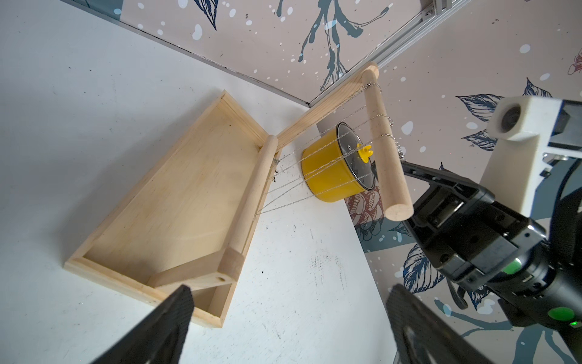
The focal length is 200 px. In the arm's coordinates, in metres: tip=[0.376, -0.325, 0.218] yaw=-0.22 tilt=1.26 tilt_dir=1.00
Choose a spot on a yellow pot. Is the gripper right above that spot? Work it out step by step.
Yellow pot: pixel (331, 170)
Spot straight below the gripper: (145, 320)
Gap right in the picture ~ 0.247 m
Gap up in the picture ~ 0.270 m
Picture right, in the arm's axes = (cos(yaw), sin(yaw)) = (cos(-0.22), sin(-0.22)) = (0.976, -0.218)
Picture up, in the arm's axes = (-sin(yaw), cos(yaw)) = (0.218, 0.976)
Move = gap right * picture right + gap up * picture up = 0.247 * (0.976, -0.218) + 0.270 * (0.218, 0.976) = (0.300, 0.210) m
Target = tip + move = (0.376, -0.325) + (0.300, 0.210) = (0.676, -0.115) m
Length of the move = sqrt(0.300**2 + 0.210**2) = 0.366 m
Lined up (within 0.02 m)? 0.366 >= 0.02, so no
